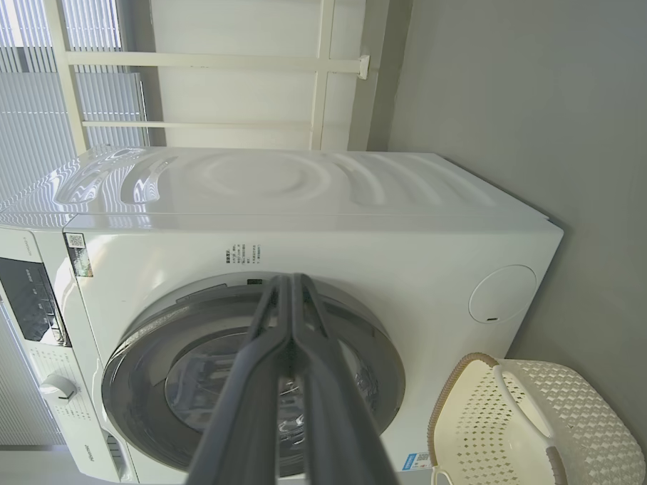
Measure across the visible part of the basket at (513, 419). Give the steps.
Physical size ≈ 25.3 cm
Endpoints: (430, 419), (619, 419)
Size in pixels = 619 - 430 = 189 px
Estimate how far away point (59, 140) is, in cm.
103.3
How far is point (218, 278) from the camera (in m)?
0.437
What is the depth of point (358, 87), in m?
0.939
